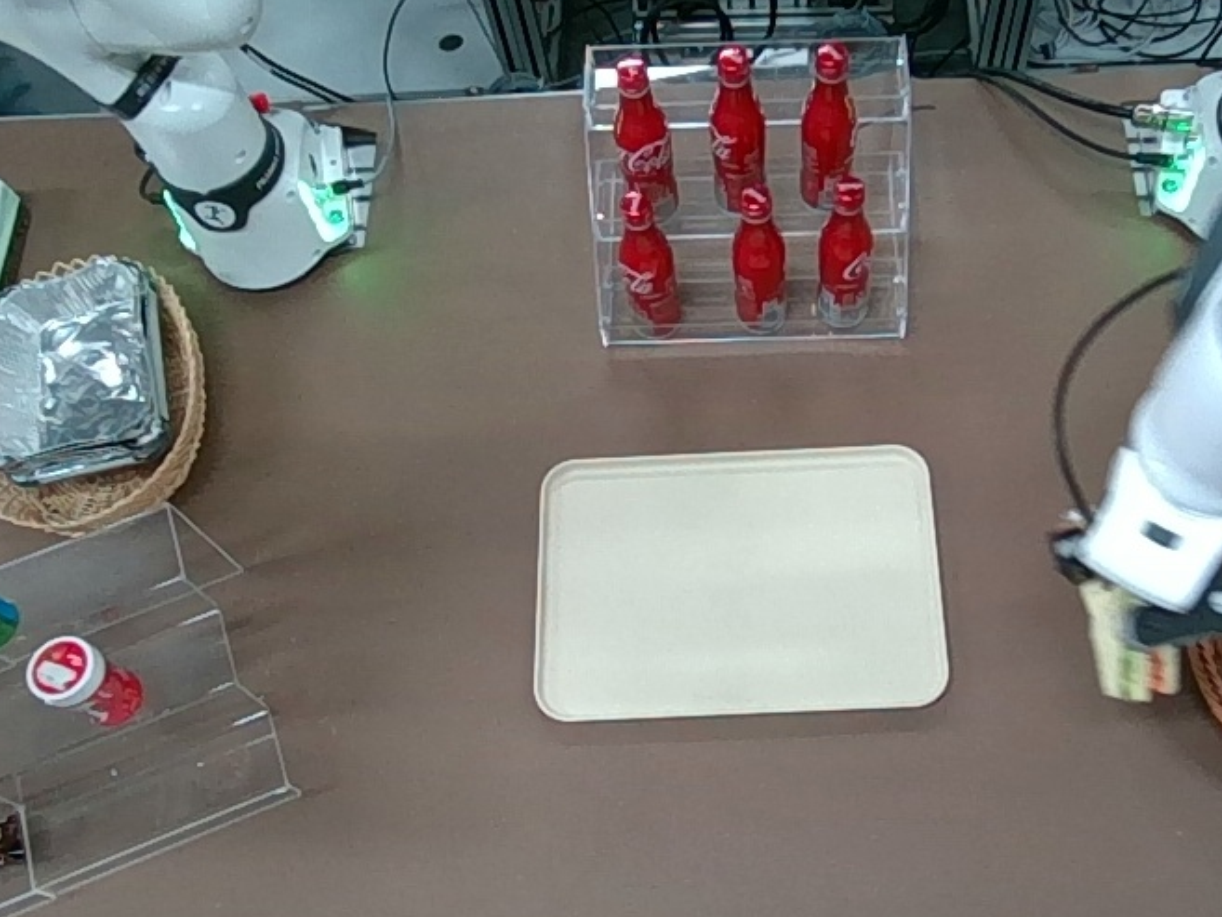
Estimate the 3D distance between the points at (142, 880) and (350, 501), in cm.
39.1
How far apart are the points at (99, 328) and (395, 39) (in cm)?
129.8
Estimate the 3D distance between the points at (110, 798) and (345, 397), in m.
0.442
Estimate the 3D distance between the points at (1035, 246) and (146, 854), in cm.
103.7
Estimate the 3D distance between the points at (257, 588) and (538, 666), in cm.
28.7
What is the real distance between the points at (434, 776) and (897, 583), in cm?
45.5
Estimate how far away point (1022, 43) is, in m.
2.138
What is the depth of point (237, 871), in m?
1.067
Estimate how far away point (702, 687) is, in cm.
111.0
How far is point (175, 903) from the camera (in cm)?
106.0
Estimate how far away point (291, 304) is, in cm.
129.9
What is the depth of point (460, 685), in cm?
112.8
